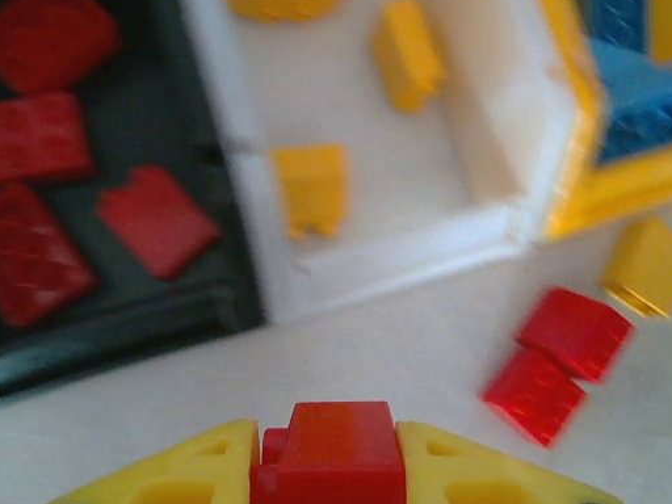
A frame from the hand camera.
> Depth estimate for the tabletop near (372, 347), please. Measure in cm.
Approximately 23.8 centimetres.
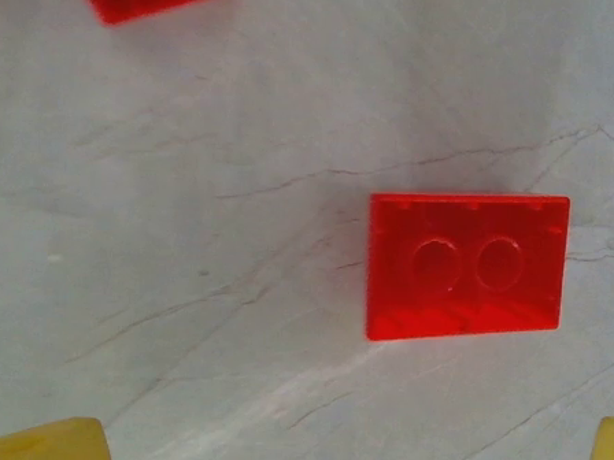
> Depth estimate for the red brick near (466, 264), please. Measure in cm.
Approximately 11.8 centimetres.
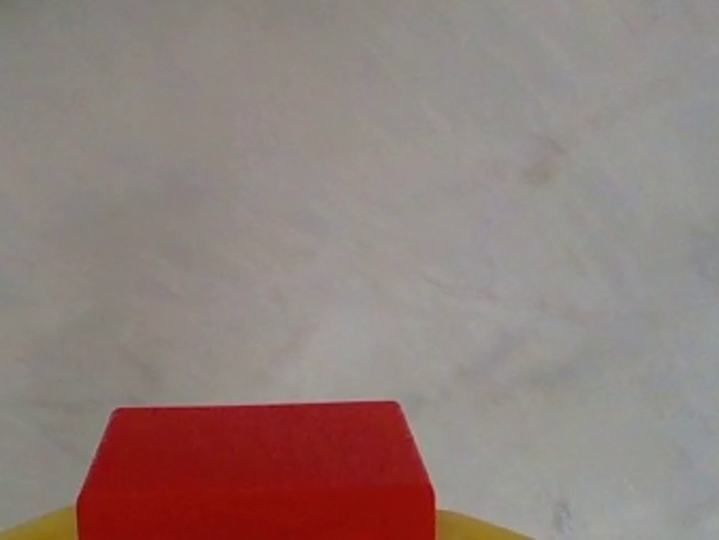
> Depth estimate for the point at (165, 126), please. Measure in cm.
Approximately 18.4 centimetres.
